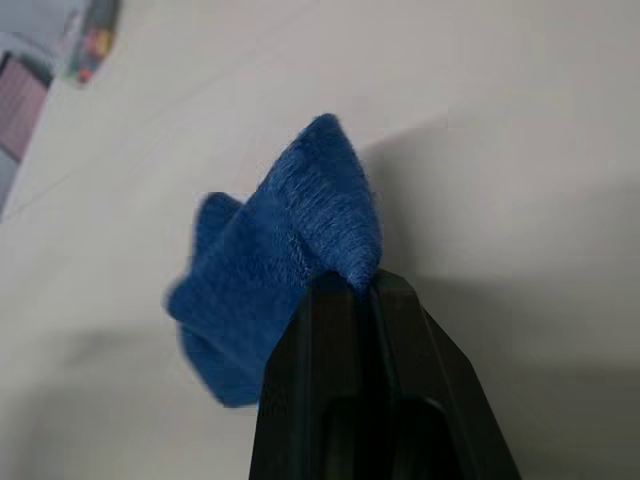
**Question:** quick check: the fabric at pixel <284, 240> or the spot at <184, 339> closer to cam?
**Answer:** The fabric at pixel <284, 240> is nearer the lens.

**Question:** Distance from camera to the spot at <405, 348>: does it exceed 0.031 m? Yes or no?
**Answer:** Yes

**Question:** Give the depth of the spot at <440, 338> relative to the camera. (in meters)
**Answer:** Around 0.069 m.

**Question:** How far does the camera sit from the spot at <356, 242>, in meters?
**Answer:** Its depth is about 0.087 m.

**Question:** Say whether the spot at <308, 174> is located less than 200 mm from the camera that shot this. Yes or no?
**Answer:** Yes

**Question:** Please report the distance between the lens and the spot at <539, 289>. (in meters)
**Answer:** The spot at <539, 289> sits about 0.089 m away.

